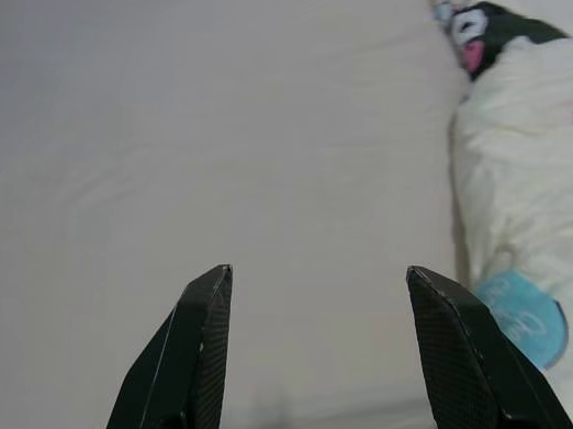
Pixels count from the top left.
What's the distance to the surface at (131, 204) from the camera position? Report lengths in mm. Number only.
472
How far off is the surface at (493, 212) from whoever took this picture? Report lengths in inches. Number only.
15.1
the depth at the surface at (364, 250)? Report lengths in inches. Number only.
16.3
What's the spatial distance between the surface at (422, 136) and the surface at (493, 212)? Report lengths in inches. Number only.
5.9
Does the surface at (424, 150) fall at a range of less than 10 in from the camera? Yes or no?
no
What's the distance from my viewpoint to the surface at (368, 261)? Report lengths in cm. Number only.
40.5
